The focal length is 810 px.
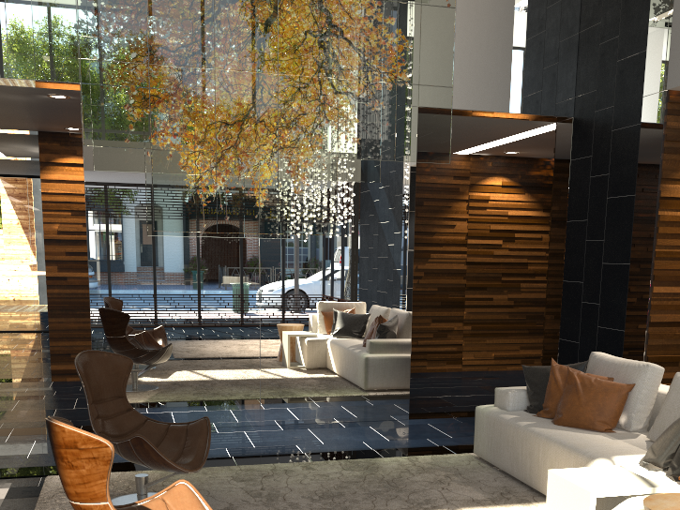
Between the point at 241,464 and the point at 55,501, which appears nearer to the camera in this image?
the point at 55,501

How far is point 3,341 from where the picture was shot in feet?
44.3

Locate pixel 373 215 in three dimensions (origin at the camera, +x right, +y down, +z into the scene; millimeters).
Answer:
(300, -334, 7341)

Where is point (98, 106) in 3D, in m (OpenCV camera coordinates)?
(-1.66, -0.99, 5.88)

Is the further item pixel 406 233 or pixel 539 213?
pixel 539 213

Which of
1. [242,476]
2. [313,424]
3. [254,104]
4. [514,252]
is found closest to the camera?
[242,476]

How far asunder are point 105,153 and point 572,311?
4.36 m

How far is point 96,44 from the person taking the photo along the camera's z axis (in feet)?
19.3

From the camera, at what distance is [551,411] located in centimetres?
540

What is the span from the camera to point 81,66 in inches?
231

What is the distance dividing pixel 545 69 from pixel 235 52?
308cm

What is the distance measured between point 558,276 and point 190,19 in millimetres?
4086

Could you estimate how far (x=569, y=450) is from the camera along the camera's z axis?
183 inches

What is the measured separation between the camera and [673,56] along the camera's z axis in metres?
6.45

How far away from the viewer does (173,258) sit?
6.91 metres

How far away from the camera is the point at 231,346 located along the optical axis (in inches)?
277

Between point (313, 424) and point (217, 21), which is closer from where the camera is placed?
point (217, 21)

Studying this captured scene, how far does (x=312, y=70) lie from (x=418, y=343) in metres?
5.09

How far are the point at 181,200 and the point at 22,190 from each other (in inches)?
405

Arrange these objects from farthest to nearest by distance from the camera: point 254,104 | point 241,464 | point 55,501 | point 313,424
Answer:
point 313,424, point 254,104, point 241,464, point 55,501

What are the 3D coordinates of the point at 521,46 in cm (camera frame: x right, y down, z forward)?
(163, -182, 768)

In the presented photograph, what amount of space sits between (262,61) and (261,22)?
26 centimetres

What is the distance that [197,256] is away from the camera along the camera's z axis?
6956 millimetres
